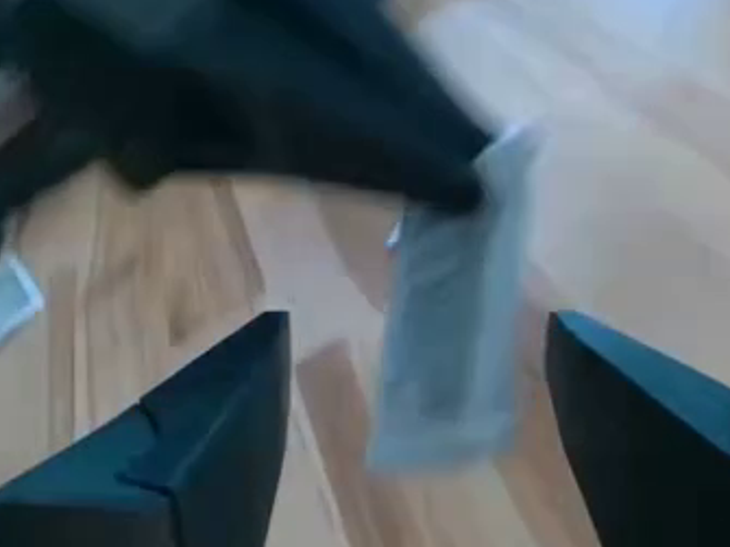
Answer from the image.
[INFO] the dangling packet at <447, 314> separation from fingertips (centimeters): 0.5
